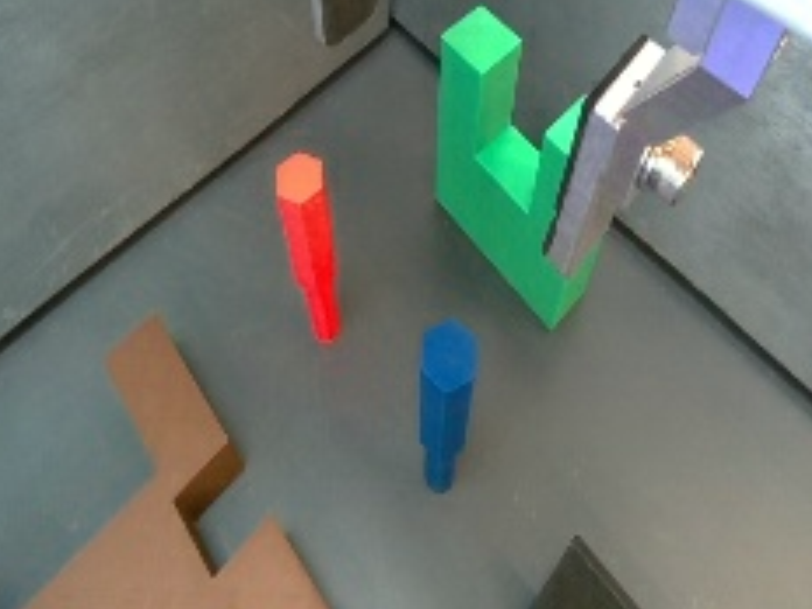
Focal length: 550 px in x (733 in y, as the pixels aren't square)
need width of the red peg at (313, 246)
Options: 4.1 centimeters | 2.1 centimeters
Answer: 2.1 centimeters
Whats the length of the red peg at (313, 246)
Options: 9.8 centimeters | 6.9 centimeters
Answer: 9.8 centimeters
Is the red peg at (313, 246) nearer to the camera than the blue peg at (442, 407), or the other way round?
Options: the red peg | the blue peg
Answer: the blue peg
